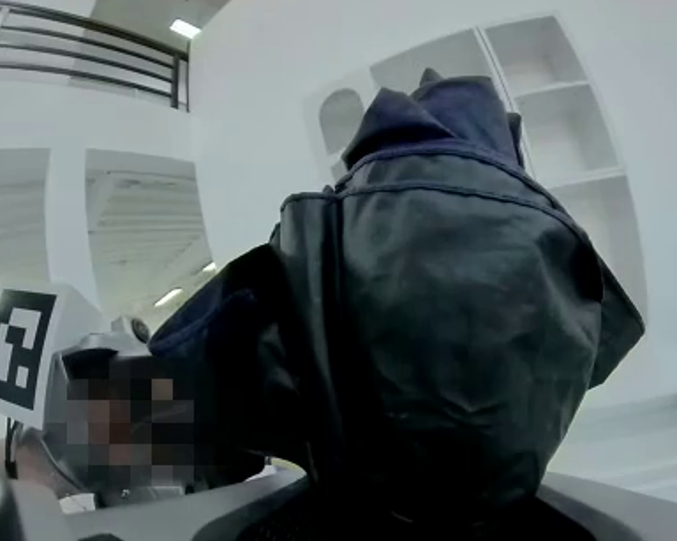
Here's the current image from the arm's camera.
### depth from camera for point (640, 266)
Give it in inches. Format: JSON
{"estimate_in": 19.3}

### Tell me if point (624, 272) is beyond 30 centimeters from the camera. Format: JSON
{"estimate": true}

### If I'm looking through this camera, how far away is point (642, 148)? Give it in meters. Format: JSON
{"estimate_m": 0.467}

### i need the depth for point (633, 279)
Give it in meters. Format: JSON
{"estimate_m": 0.534}

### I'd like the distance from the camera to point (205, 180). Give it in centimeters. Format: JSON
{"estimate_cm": 190.2}

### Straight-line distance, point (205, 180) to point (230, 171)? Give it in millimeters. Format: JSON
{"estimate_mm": 286}

